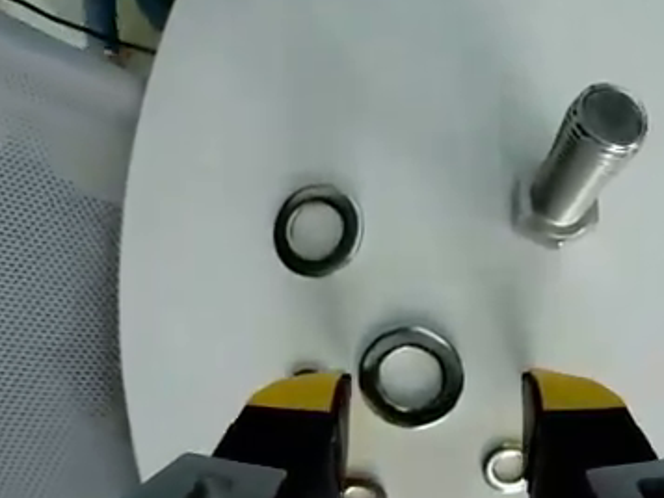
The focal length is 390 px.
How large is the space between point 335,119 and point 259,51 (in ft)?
0.23

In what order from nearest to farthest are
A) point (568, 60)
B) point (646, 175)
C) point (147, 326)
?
point (646, 175) → point (568, 60) → point (147, 326)

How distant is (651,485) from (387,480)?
0.317ft

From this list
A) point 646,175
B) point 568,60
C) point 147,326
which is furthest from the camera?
point 147,326

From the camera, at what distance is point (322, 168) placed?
0.16 m

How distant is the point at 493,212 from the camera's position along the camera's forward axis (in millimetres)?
135

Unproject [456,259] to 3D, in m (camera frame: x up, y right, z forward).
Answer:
(-0.004, 0.044, 0.136)

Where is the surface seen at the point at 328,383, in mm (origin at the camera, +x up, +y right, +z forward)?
(-36, -2, 101)

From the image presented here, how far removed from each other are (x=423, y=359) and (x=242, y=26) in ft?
0.65

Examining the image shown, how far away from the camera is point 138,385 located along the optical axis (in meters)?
0.17

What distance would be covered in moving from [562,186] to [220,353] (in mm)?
140

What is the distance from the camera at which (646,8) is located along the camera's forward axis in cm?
13.0

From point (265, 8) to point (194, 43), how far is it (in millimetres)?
50

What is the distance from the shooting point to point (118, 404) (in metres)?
0.18

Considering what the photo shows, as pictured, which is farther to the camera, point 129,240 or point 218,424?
point 129,240

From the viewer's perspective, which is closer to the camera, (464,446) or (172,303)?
(464,446)

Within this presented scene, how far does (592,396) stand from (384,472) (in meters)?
0.08

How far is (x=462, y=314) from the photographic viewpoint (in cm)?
13.1

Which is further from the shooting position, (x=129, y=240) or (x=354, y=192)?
(x=129, y=240)

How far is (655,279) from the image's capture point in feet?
0.36

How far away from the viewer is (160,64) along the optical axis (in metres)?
0.22

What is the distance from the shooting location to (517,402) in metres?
0.12

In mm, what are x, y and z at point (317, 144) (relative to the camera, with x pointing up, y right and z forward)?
(44, -7, 164)
